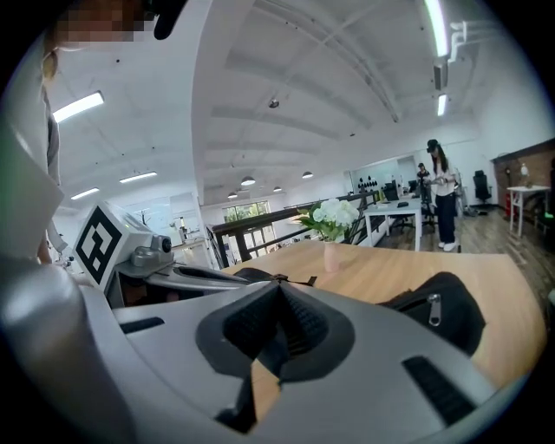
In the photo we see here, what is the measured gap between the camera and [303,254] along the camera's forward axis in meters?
0.723

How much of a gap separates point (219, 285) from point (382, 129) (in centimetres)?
626.4

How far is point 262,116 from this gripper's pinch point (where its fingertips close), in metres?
4.046

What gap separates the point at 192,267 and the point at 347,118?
511.3 cm

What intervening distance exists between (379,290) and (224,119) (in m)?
4.065

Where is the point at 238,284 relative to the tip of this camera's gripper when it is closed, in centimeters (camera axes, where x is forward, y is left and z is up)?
(1.4, 3.4, -1.4)

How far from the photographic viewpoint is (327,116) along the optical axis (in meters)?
3.255

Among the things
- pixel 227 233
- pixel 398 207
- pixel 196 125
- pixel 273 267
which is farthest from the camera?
pixel 398 207

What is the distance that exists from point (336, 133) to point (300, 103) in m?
2.256

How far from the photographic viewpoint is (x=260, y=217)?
99.2cm

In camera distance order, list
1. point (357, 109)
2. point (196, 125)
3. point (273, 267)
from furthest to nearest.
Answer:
1. point (357, 109)
2. point (196, 125)
3. point (273, 267)

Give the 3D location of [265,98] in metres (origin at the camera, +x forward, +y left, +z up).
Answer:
(2.371, 0.306, 2.758)

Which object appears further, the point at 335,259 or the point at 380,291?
the point at 335,259

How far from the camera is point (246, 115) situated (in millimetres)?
2835

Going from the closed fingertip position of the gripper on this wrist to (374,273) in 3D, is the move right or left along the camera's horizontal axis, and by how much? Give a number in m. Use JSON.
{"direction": "right", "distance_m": 0.344}

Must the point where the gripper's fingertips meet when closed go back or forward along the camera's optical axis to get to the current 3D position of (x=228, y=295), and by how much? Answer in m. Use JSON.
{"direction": "back", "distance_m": 0.032}

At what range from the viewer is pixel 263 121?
10.545 feet

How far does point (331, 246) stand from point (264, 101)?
11.612 feet

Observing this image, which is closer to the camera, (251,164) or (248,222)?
(248,222)

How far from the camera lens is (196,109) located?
912mm

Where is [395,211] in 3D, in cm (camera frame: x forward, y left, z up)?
(135.6, -150.7, 9.2)

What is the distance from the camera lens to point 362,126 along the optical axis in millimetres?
3733

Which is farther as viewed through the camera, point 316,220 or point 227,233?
point 227,233

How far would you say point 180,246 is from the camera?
1854 millimetres

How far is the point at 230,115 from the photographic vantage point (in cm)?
269.6

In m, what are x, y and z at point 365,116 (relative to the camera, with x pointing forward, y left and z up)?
(3.156, -2.823, 3.327)

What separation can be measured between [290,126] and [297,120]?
297mm
